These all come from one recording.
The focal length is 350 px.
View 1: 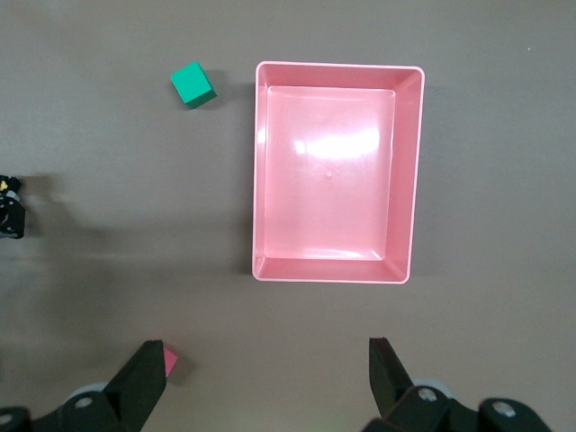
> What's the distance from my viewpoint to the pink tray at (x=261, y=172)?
57.7 cm
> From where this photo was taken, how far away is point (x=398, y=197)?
58.3 cm
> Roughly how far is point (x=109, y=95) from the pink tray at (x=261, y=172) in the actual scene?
29.2 cm
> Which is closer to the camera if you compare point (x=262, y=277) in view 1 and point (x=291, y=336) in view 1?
Point (x=262, y=277) in view 1
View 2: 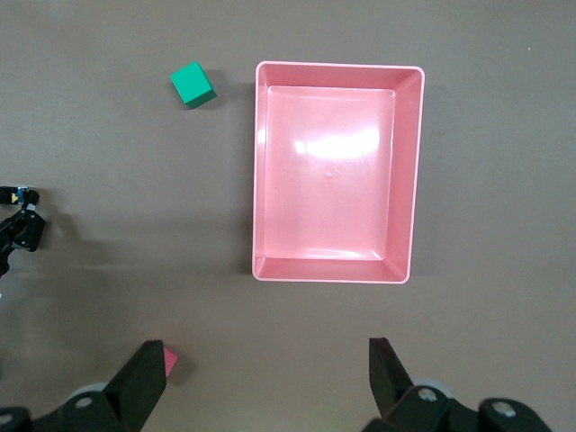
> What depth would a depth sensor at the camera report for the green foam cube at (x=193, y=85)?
53.7 cm
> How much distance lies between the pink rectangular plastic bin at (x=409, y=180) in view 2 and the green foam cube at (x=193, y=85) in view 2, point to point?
36.7 cm
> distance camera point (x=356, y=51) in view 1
57.9 cm
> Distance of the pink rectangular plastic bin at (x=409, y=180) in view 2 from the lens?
54.4 cm
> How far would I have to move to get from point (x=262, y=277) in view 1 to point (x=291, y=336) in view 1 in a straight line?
17.7 cm
